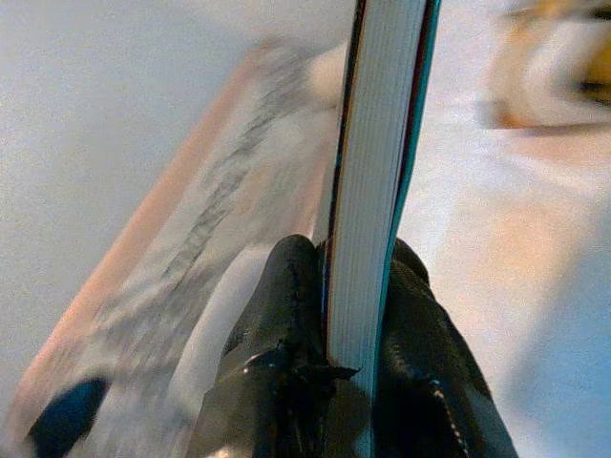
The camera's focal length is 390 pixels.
[INFO] camera proximity the spot at (x=512, y=319) vs the spot at (x=333, y=341): the spot at (x=333, y=341)
[INFO] camera proximity the spot at (x=338, y=201) vs the spot at (x=583, y=183): the spot at (x=338, y=201)
[INFO] camera proximity the spot at (x=521, y=375) vs the spot at (x=245, y=326): the spot at (x=245, y=326)
